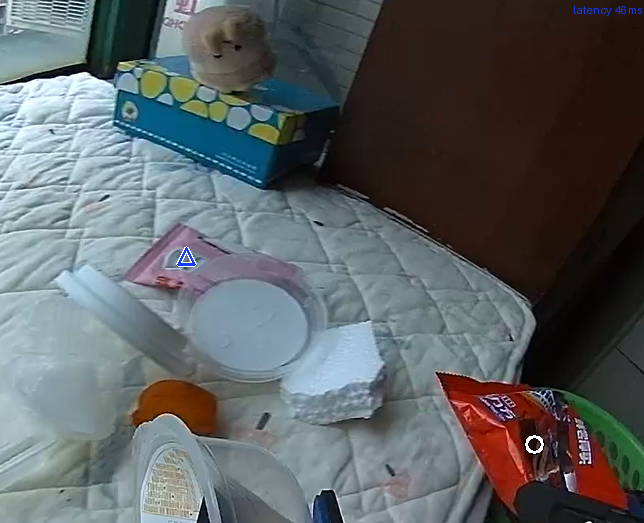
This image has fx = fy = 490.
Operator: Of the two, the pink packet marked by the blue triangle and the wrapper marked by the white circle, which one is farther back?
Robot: the pink packet
